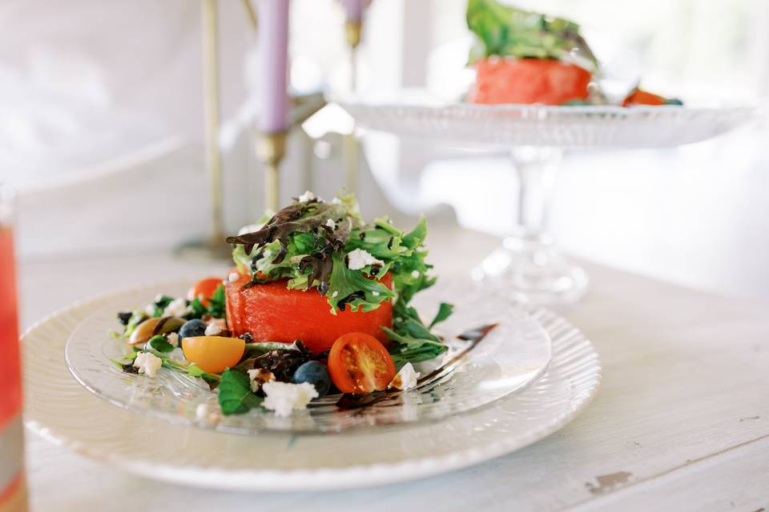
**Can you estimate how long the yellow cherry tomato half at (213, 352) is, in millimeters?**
It's 27mm long.

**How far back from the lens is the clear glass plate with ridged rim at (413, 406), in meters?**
That's 0.468m.

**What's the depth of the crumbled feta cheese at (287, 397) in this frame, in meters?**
Somewhere near 0.455m.

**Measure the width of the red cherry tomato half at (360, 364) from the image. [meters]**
Looks like 0.027m.

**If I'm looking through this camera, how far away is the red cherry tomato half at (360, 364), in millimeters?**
Depth: 498mm.

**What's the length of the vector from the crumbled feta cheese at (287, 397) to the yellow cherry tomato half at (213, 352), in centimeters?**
My estimate is 5.9cm.

